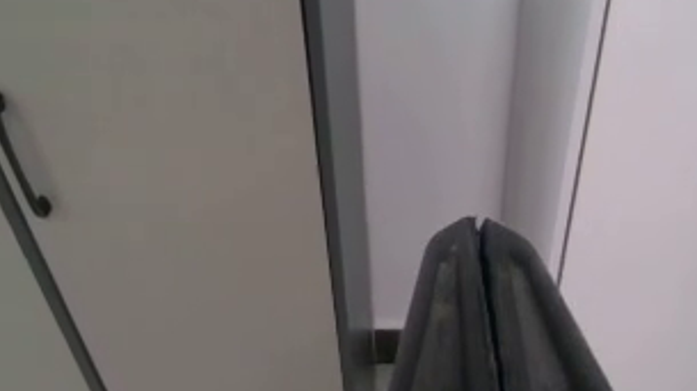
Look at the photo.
**Distance from camera to the spot at <337, 353> minus distance to the spot at <35, 35>: what is it? [mm] Digits only.**
207

**Distance from camera to the spot at <113, 385> minus distance to the spot at <106, 113>: what is it? [mm] Digits only.**
218

**Distance from camera to the spot at <60, 387> minus distance to the spot at <275, 282>: what is it? [mm] Digits only.**
118

**what depth is the spot at <695, 117> at
[mm] Digits only.**
584

